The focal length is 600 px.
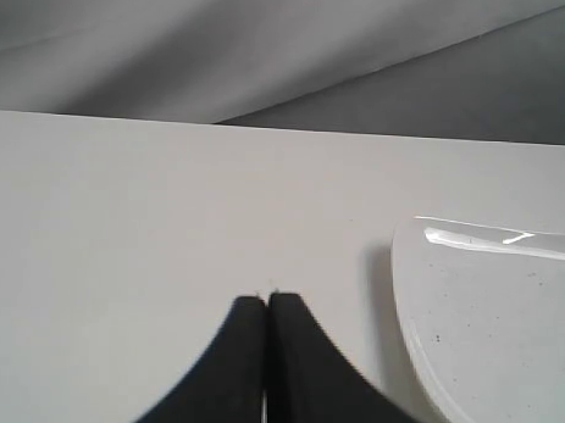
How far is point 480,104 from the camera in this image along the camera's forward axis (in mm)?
932

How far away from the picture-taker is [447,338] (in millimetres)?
401

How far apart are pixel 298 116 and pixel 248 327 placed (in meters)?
0.83

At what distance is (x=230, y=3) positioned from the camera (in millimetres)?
792

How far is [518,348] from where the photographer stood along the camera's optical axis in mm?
401

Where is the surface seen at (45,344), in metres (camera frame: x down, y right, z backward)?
(0.081, -0.145, -0.367)

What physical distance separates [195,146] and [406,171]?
22.0 cm

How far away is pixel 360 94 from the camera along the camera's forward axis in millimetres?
902

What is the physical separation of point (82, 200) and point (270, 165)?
189mm

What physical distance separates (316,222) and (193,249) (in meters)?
0.11

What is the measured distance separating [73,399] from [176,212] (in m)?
0.21

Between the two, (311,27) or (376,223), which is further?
(311,27)

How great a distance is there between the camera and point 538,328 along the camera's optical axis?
1.377 ft

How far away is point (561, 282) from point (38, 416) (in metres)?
0.38

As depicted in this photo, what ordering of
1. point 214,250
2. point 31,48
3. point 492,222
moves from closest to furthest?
point 214,250 < point 492,222 < point 31,48

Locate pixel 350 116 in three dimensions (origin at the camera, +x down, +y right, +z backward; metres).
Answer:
(-0.146, 0.104, -0.921)

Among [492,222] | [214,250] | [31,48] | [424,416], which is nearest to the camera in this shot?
[424,416]

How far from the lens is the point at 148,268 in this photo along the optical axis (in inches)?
17.35

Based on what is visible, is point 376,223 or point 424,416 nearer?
point 424,416

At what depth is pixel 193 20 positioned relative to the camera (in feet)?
2.61

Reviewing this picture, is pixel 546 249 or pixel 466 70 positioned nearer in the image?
pixel 546 249

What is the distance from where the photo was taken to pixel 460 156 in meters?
0.66

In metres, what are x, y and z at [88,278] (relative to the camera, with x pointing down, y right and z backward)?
(0.048, -0.138, -0.425)
